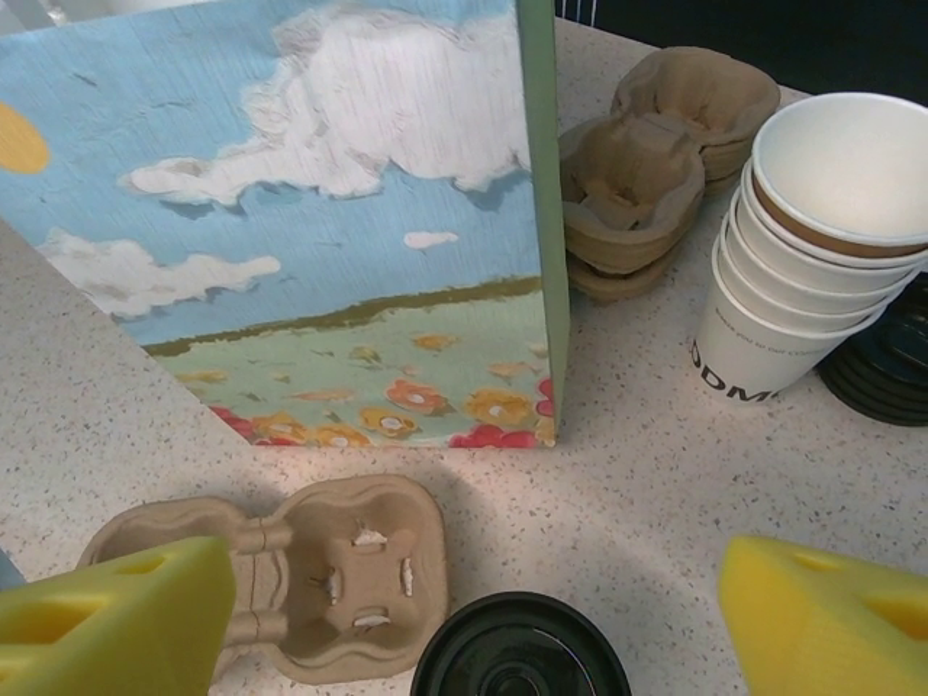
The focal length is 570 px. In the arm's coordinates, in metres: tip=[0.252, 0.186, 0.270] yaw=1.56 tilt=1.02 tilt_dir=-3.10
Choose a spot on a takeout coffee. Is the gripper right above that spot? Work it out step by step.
Takeout coffee: at (521, 650)
Spot straight below the gripper: (507, 649)
Offset right in the image ≈ 0.005 m
Offset up in the image ≈ -0.001 m
Image right, in the arm's axes = (cos(yaw), sin(yaw)) = (cos(1.56), sin(1.56)) = (0.011, 1.000)
Image up, in the arm's axes = (-sin(yaw), cos(yaw)) = (-1.000, 0.011)
Move = offset right × image right + offset up × image up = 0.005 × (0.011, 1.000) + (-0.001) × (-1.000, 0.011) = (0.001, 0.005) m
New position = tip + move = (0.252, 0.186) + (0.001, 0.005) = (0.253, 0.191) m
Distance to move = √(0.001² + 0.005²) = 0.005 m
Lined up (within 0.02 m)? 0.005 < 0.02, so yes
